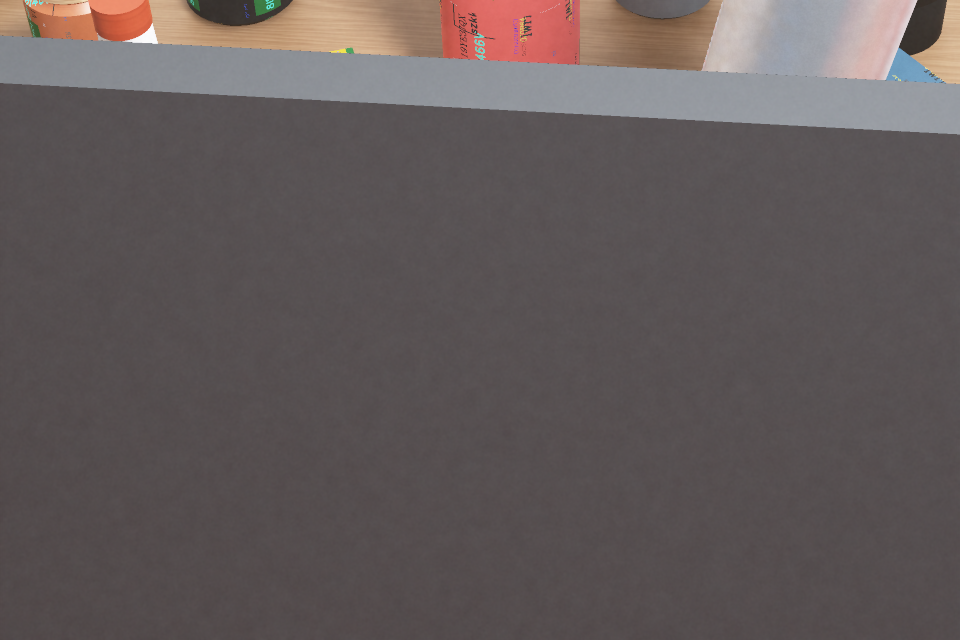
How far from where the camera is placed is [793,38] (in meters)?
0.784

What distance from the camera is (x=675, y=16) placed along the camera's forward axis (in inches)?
50.46

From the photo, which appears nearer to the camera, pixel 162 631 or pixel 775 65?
pixel 162 631

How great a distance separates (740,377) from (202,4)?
0.825 meters

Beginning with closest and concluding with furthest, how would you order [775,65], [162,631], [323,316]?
[323,316] → [162,631] → [775,65]

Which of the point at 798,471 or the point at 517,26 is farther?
the point at 517,26

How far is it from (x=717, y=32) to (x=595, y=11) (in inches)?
18.96

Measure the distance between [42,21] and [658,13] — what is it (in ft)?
1.374

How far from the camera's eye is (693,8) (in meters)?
1.283

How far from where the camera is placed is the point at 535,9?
111.7 cm

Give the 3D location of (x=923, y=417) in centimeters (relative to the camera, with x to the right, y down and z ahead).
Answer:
(13.1, 2.9, 54.9)

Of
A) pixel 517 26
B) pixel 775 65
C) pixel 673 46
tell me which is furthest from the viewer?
pixel 673 46

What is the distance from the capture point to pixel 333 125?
494mm

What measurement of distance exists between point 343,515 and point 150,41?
417 millimetres

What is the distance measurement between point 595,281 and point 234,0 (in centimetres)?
80.7

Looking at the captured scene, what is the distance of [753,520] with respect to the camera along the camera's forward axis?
0.596 meters

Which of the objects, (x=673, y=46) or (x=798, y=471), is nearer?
(x=798, y=471)

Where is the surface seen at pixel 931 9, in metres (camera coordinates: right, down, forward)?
(0.299, -0.206, 1.228)

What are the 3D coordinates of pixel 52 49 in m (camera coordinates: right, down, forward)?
(-0.117, -0.074, 0.508)

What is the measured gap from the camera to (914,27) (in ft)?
4.045

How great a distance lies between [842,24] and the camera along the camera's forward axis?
0.774m

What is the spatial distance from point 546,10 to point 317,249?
621 millimetres

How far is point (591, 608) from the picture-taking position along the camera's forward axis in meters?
0.643
